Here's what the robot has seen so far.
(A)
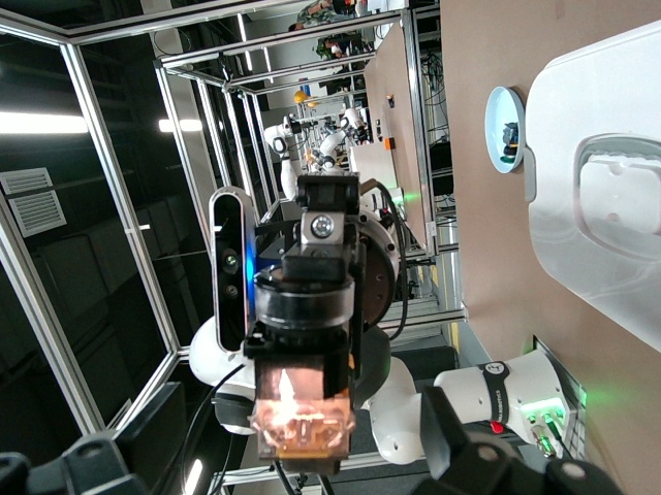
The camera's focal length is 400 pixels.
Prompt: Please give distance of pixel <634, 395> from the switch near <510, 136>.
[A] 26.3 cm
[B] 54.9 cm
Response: [B] 54.9 cm

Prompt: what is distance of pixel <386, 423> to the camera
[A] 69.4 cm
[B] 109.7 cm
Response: [A] 69.4 cm

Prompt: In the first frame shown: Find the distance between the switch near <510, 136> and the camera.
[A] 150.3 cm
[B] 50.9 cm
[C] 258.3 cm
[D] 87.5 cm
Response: [D] 87.5 cm

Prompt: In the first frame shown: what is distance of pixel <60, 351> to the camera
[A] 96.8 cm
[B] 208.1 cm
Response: [A] 96.8 cm

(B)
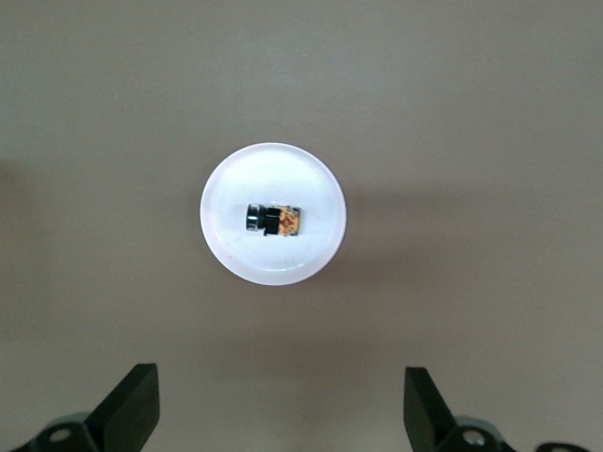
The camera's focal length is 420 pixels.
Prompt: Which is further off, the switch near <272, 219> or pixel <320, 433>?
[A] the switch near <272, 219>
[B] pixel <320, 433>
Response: [B] pixel <320, 433>

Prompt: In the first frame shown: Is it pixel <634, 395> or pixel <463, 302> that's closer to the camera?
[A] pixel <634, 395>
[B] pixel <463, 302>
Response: [A] pixel <634, 395>

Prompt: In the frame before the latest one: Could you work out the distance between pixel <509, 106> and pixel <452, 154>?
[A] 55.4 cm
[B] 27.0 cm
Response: [A] 55.4 cm

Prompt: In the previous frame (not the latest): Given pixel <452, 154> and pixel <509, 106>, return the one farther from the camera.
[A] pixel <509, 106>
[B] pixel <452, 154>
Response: [B] pixel <452, 154>

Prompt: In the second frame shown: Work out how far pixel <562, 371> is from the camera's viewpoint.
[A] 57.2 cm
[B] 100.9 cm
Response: [A] 57.2 cm

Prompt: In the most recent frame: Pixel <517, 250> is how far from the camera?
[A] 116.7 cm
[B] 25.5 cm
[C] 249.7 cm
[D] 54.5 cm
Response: [D] 54.5 cm

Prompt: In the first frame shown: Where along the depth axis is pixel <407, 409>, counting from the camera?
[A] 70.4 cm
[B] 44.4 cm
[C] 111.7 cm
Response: [A] 70.4 cm

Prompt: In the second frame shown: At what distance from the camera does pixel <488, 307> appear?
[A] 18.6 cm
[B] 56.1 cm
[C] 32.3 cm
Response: [B] 56.1 cm

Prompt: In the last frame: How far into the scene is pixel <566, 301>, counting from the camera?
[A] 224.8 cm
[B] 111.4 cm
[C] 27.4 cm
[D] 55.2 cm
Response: [D] 55.2 cm

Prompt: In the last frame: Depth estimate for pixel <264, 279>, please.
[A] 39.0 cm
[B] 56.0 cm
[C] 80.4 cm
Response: [B] 56.0 cm

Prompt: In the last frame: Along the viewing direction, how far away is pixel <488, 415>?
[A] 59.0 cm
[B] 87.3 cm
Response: [A] 59.0 cm

